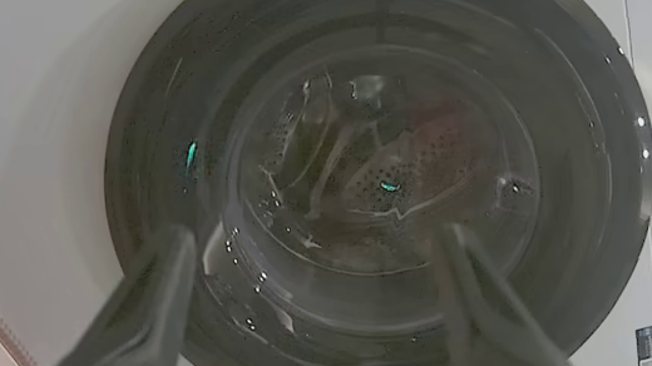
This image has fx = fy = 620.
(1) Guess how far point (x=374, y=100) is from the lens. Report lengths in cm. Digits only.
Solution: 55.9
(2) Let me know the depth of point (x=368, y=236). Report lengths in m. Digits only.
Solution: 0.620
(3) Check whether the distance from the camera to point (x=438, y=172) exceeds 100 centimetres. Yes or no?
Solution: no
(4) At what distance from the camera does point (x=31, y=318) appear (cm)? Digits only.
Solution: 67.8
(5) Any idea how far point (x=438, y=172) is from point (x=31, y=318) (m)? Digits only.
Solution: 0.464
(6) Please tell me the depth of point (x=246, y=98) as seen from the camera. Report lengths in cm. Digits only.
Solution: 54.6
